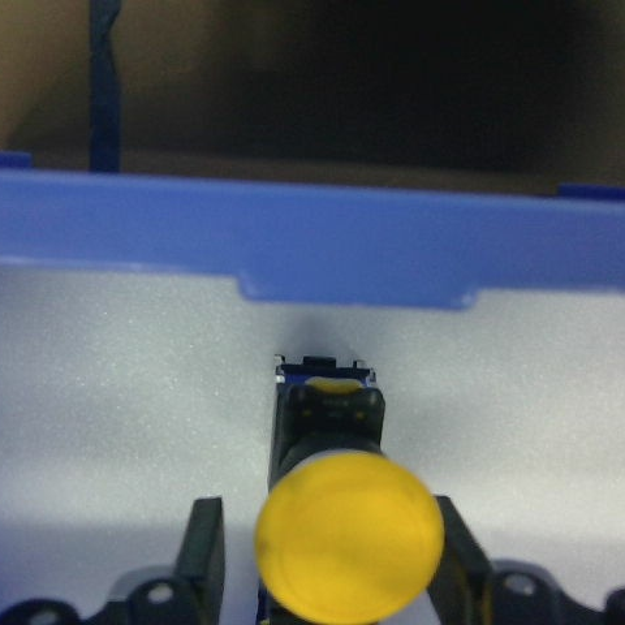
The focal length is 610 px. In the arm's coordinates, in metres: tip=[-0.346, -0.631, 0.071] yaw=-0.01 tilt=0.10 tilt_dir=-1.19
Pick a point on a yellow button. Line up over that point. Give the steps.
Yellow button: at (349, 539)
Where the gripper would land: (320, 530)
Offset right in the picture ≈ 0.002 m
Offset up in the picture ≈ 0.018 m
Picture right, in the arm's axes = (cos(yaw), sin(yaw)) = (cos(-0.01), sin(-0.01)) = (1.000, -0.010)
Picture up, in the arm's axes = (-sin(yaw), cos(yaw)) = (0.010, 1.000)
Move = offset right * picture right + offset up * picture up = 0.002 * (1.000, -0.010) + 0.018 * (0.010, 1.000) = (0.002, 0.018) m
Target = tip + move = (-0.346, -0.631) + (0.002, 0.018) = (-0.344, -0.613) m
Length of the move = sqrt(0.002^2 + 0.018^2) = 0.018 m
Already lined up (within 0.02 m)? 0.018 < 0.02, so yes
